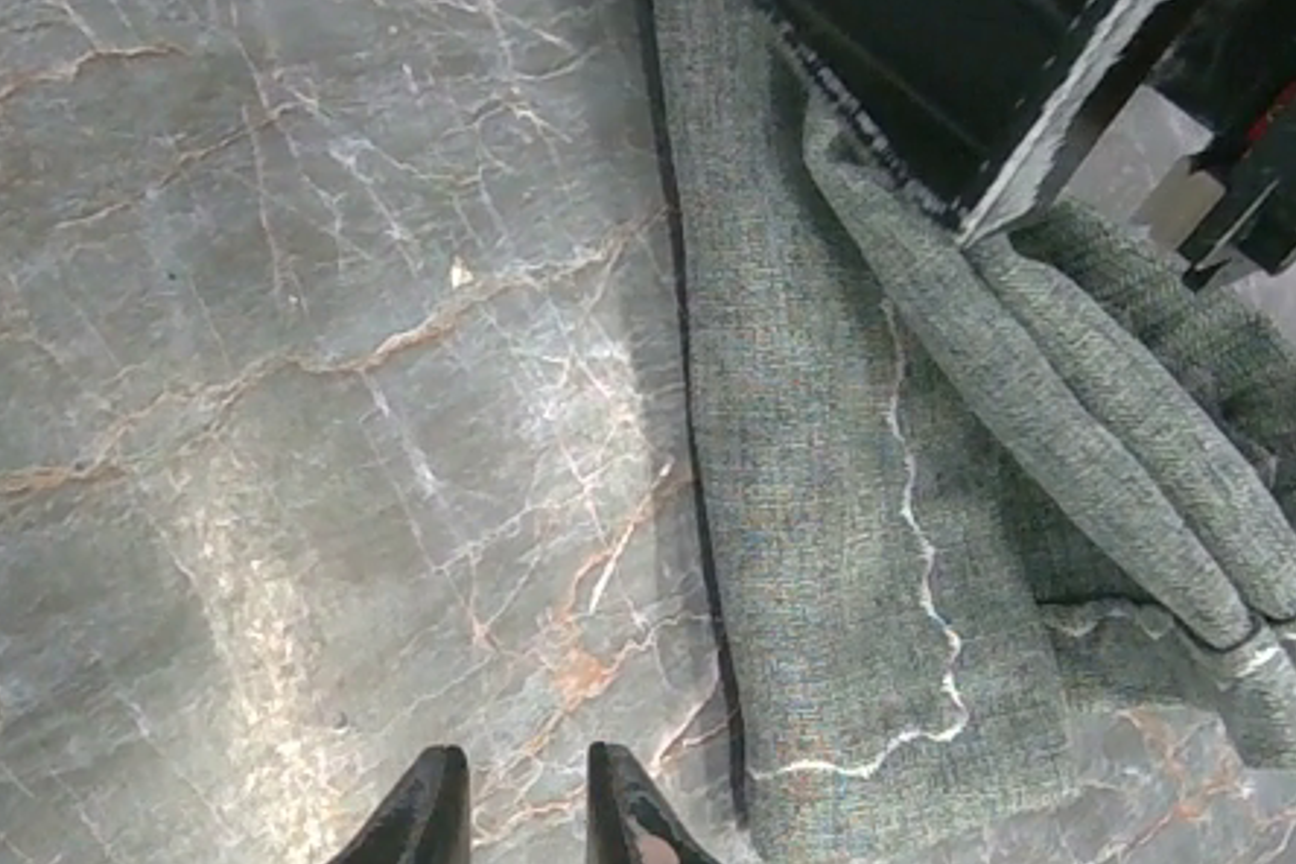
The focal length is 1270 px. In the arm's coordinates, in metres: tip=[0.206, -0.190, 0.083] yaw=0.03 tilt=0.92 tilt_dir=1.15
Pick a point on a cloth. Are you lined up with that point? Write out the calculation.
Cloth: pixel (1116, 523)
Going straight down, the gripper lands at: (303, 696)
Offset right in the image ≈ 0.137 m
Offset up in the image ≈ 0.029 m
Image right, in the arm's axes = (cos(yaw), sin(yaw)) = (cos(0.03), sin(0.03)) = (1.000, 0.030)
Image up, in the arm's axes = (-sin(yaw), cos(yaw)) = (-0.030, 1.000)
Move = offset right × image right + offset up × image up = 0.137 × (1.000, 0.030) + 0.029 × (-0.030, 1.000) = (0.136, 0.033) m
Goal = tip + move = (0.206, -0.190) + (0.136, 0.033) = (0.342, -0.157) m
Distance to move = √(0.136² + 0.033²) = 0.140 m
Lined up (within 0.02 m)? 0.140 ≥ 0.02, so no
